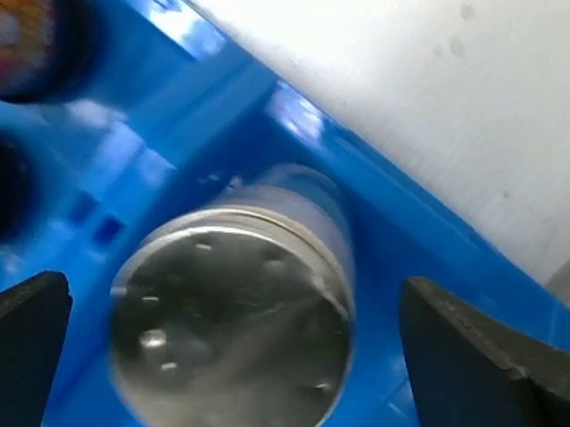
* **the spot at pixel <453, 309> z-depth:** 0.118 metres
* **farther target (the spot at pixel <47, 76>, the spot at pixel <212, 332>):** The spot at pixel <47, 76>
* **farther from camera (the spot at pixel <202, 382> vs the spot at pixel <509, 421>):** The spot at pixel <202, 382>
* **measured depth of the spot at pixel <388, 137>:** 0.273 metres
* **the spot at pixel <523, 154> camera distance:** 0.268 metres
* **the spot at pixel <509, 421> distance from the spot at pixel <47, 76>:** 0.226 metres
